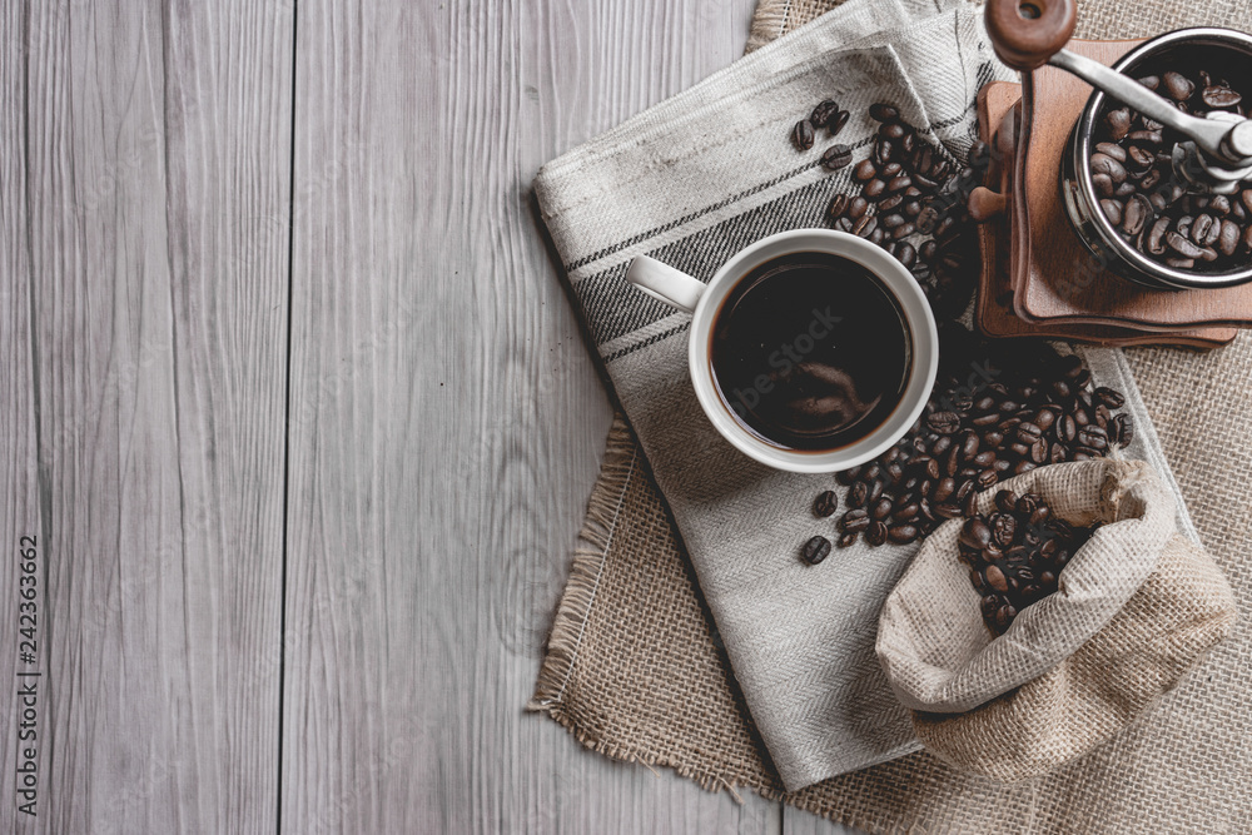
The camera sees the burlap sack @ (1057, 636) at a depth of 421 mm.
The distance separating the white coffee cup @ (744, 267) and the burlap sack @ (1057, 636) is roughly 162 mm.
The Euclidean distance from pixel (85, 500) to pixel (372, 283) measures 142 mm.
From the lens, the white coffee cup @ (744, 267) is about 427 mm away.
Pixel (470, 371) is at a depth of 487 mm.
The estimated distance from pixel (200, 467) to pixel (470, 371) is 114 mm.
